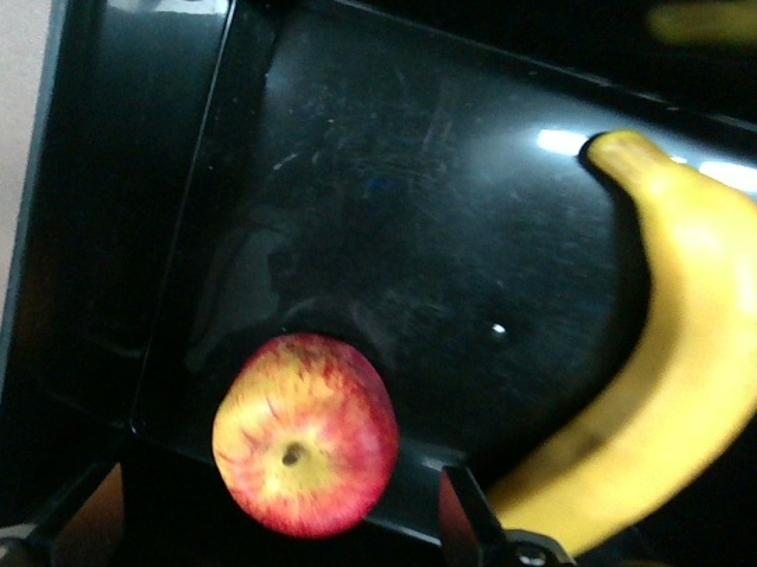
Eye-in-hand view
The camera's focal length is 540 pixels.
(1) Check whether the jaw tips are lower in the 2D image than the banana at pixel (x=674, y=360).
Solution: yes
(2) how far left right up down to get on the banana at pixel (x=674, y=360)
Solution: right by 141 mm, up by 36 mm
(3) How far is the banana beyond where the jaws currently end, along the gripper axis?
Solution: 35 mm
